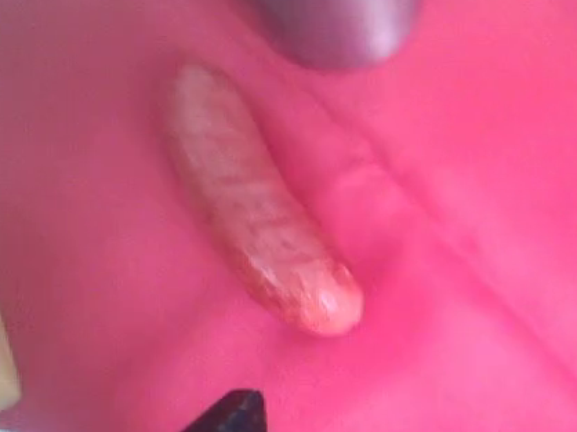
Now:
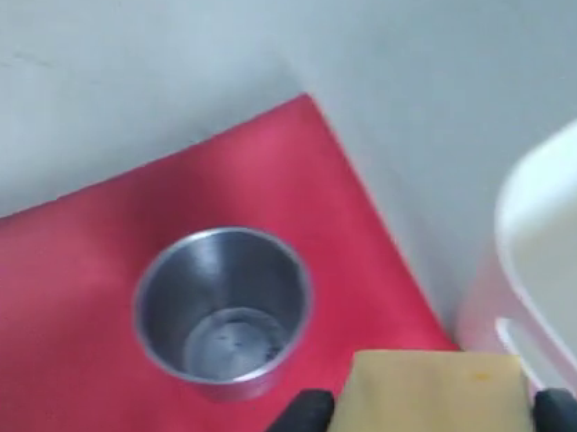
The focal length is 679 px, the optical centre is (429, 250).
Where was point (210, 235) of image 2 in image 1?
out of view
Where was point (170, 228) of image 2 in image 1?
out of view
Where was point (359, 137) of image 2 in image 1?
out of view
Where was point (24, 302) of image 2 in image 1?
[21, 13]
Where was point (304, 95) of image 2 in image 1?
out of view
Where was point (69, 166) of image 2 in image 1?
out of view
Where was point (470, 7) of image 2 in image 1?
out of view
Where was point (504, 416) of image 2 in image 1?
moved
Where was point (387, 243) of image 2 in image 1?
out of view
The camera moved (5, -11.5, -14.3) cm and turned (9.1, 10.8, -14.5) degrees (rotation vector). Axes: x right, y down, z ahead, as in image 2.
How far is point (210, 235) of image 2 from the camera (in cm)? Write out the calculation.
Same point in image 1: out of view, so can't triangulate
Depth ≈ 32.4 cm
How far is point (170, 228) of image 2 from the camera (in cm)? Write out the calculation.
Same point in image 1: out of view, so can't triangulate
Depth ≈ 39.7 cm
